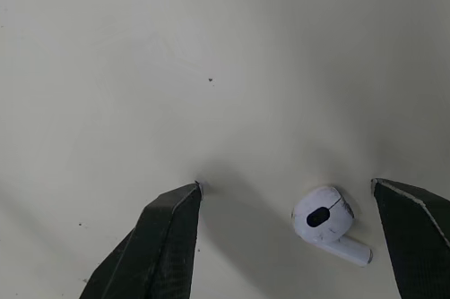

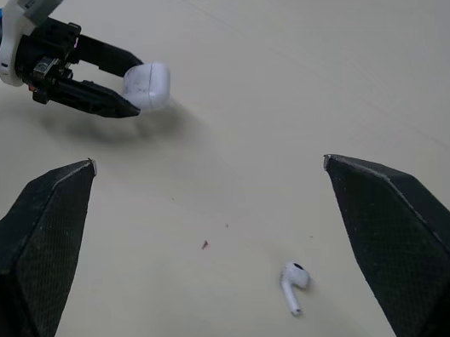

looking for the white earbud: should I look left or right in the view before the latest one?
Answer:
Right.
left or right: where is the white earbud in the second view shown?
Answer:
Left.
